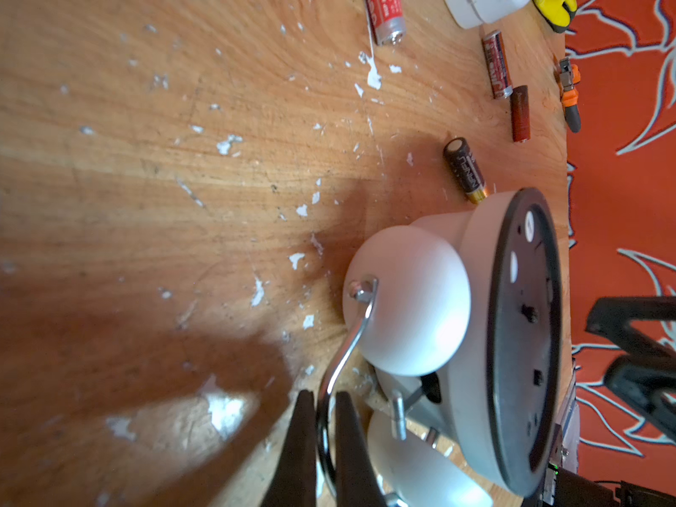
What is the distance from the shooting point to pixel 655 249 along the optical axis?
48.8 cm

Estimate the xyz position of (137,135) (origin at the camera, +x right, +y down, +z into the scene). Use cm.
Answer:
(-5.0, -2.8, 6.9)

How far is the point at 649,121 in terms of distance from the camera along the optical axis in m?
0.480

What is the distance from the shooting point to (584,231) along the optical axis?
0.550m

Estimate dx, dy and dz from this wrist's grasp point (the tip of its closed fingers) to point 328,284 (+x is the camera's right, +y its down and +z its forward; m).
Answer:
(-0.002, -0.036, 0.018)

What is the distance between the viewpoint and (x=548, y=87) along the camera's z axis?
1.330 feet

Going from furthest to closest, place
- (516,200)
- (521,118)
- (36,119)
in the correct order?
(521,118) > (516,200) > (36,119)

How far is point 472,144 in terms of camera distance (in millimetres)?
217

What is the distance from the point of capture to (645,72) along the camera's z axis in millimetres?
478

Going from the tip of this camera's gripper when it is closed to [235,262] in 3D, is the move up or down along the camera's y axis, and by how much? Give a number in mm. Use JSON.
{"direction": "up", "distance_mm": 45}

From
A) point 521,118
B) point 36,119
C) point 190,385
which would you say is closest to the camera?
point 36,119

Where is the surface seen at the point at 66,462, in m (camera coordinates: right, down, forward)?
(-0.059, 0.042, 0.062)

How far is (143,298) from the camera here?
7.1cm

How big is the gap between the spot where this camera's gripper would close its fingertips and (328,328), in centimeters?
2.7

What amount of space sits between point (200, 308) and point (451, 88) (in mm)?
199

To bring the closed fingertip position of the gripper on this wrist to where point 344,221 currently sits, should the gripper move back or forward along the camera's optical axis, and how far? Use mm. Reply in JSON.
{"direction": "forward", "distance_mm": 24}

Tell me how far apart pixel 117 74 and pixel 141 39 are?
1.1 cm

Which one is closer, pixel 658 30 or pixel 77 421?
pixel 77 421

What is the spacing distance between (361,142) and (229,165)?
0.065 m

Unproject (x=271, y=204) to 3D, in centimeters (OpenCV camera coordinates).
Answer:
(-2.3, -1.6, 9.6)

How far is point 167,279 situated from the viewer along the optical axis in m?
0.075

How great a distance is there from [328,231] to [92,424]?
0.085 m

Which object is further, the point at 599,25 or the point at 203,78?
the point at 599,25

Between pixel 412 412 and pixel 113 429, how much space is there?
0.106 metres

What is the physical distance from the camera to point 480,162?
0.227 meters

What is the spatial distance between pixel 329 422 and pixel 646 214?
668 mm

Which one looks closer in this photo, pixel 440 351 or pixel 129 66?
pixel 129 66
